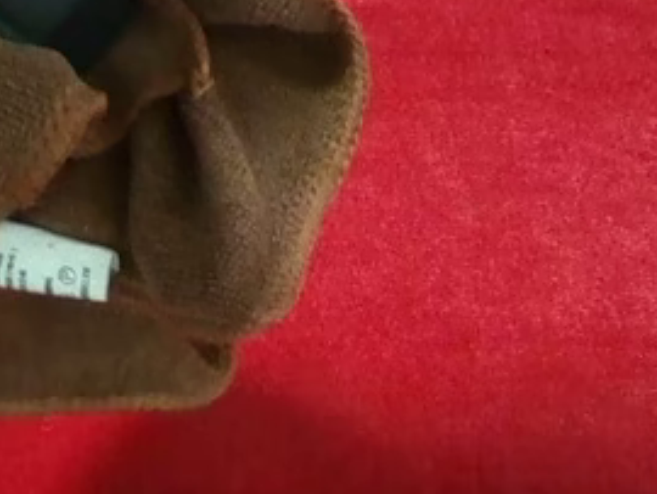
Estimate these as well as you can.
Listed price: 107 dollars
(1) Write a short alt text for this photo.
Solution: Brown knitted fabric item with a white label on a red surface.
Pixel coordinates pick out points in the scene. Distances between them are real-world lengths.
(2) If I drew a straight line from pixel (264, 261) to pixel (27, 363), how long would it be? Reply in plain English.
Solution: As the crow flies, pixel (264, 261) to pixel (27, 363) is 59 millimetres.
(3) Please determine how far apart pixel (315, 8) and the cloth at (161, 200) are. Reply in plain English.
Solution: Between pixel (315, 8) and the cloth at (161, 200), the distance is 44 millimetres.
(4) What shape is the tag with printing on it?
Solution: The visible part of the tag is roughly rectangular.
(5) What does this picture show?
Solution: A crumpled brown knitted item with a white printed tag lies on a bright red surface.
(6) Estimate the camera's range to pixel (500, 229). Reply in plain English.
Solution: The distance from the camera to pixel (500, 229) is 487 millimetres.
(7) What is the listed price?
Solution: The listed price is 107 dollars.
